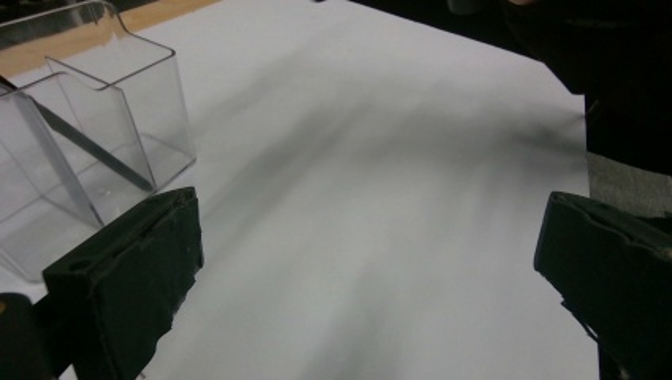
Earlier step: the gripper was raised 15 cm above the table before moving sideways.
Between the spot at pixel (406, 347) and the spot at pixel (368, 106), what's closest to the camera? spot at pixel (406, 347)
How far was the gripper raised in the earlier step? The gripper was raised 15 cm.
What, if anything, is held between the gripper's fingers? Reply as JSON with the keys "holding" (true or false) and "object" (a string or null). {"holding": false, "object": null}
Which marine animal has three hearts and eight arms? The octopus
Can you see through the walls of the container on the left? Yes, you can.
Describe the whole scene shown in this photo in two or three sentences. A robot gripper's two dark fingers, spread apart, frame a mostly bare white surface with soft shadows across it. On the left stands a clear plastic container with dividers and a thin dark item inside. Dark shapes fill the upper right corner.
